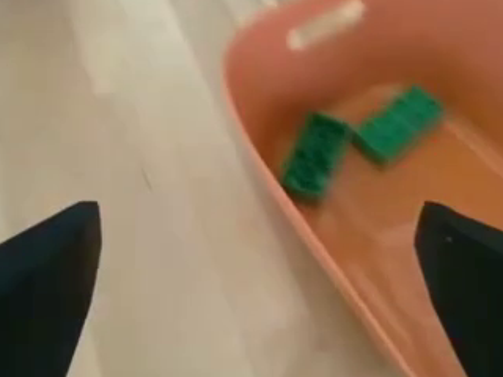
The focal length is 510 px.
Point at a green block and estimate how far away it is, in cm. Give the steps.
Pixel: (321, 146)
Edge pixels: (294, 147), (335, 167)
Apparent size = sqrt((335 - 294)**2 + (167 - 147)**2) = 46 px
Real size ~ 3.3 cm
Distance = focal length * real size / apparent size = 510 * 3.3 / 46 = 36.6 cm
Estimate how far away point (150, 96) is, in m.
0.437
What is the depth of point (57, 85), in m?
0.458
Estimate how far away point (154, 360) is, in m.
0.322
